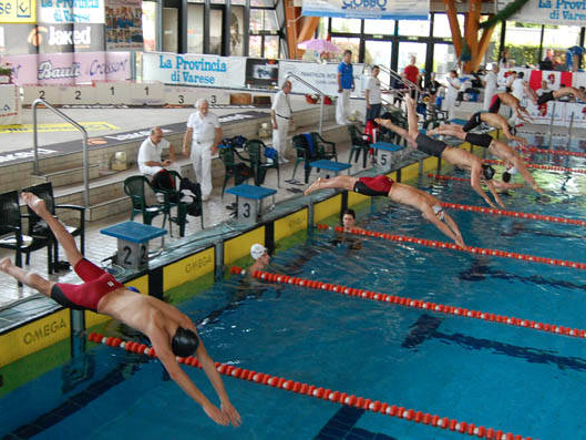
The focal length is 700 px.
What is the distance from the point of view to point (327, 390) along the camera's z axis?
523cm

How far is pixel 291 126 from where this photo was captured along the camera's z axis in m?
14.3

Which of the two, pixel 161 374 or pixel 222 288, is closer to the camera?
pixel 161 374

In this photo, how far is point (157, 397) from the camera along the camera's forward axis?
520 centimetres

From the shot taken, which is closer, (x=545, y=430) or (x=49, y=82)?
(x=545, y=430)

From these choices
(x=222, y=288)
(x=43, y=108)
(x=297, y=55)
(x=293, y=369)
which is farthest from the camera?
(x=297, y=55)

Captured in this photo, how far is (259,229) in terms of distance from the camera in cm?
823

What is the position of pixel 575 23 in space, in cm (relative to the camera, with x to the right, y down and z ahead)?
(796, -553, 1963)

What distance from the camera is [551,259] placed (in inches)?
331

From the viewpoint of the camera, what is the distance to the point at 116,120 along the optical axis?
41.4 feet

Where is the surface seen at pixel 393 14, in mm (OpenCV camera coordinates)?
(2465, -5011, 17111)

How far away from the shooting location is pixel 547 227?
995cm

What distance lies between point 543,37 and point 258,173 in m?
17.9

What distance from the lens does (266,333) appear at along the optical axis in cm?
625

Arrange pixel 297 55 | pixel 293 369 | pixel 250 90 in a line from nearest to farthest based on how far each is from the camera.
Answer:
pixel 293 369 → pixel 250 90 → pixel 297 55

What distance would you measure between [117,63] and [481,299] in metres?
12.2

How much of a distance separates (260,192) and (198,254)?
1237 millimetres

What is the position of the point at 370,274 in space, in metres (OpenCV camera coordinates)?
(0.86, 0.60, 7.80)

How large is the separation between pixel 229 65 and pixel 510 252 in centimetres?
1076

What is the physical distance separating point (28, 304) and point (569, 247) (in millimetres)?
6663

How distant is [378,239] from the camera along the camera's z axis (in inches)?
357

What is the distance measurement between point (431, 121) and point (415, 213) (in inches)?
220

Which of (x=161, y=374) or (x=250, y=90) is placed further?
(x=250, y=90)
